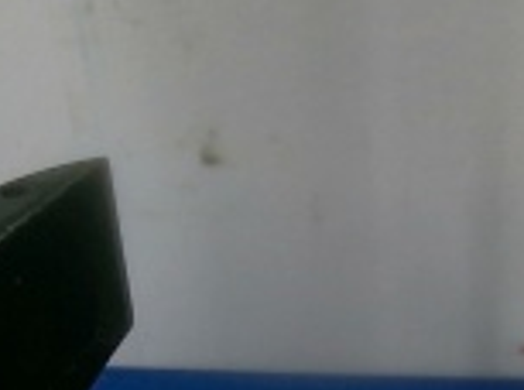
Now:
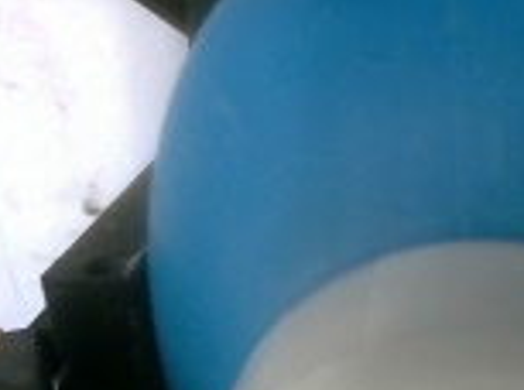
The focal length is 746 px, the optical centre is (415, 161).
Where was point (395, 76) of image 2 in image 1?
out of view
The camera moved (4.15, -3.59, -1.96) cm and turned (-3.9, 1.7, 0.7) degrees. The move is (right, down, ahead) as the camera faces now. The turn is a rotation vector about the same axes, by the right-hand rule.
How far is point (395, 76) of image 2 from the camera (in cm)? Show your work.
Same point in image 1: out of view, so can't triangulate
Estimated depth: about 6.9 cm
